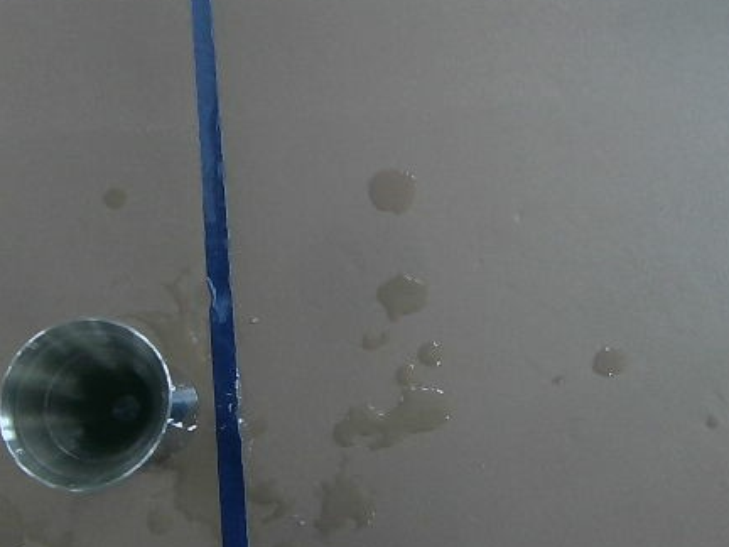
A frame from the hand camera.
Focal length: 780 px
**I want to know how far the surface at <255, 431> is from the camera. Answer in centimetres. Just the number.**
33.6

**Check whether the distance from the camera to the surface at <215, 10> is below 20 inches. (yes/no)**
Yes

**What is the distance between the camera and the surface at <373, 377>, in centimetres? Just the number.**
34.6

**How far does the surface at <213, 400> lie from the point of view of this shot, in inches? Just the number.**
13.2

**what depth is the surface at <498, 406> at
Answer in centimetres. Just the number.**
35.0

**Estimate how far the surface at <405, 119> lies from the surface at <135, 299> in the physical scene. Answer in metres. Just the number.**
0.150

